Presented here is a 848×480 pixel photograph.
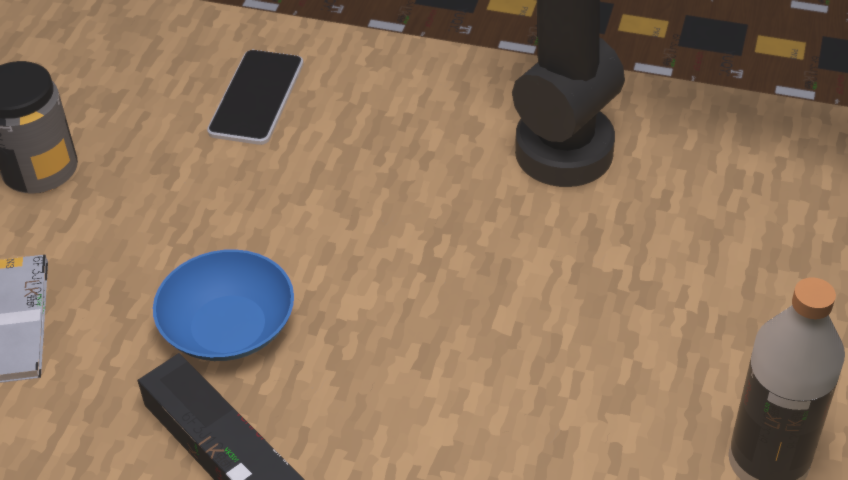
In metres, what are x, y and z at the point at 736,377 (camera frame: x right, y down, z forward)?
(0.282, 0.124, 1.262)

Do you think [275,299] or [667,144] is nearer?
[275,299]

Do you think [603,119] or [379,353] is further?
[603,119]

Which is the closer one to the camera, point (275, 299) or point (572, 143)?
point (275, 299)

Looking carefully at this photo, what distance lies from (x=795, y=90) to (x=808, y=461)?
5.194 feet

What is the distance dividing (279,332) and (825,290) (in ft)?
1.609

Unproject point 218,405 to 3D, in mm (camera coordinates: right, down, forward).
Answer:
(-177, 143, 1206)

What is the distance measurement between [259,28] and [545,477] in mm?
684

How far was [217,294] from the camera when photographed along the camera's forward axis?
1.337 metres

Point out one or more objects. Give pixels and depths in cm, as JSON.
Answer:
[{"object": "bottle", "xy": [788, 388], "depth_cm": 107.5}, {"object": "jar", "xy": [33, 130], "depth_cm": 137.8}]

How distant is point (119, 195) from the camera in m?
1.439

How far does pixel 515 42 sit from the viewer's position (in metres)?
2.741

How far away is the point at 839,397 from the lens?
124.4cm

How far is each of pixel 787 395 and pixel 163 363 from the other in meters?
0.536

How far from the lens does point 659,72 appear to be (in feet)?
8.756

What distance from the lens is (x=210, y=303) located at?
4.369 ft

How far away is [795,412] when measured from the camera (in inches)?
43.06

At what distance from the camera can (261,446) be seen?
1.176 meters
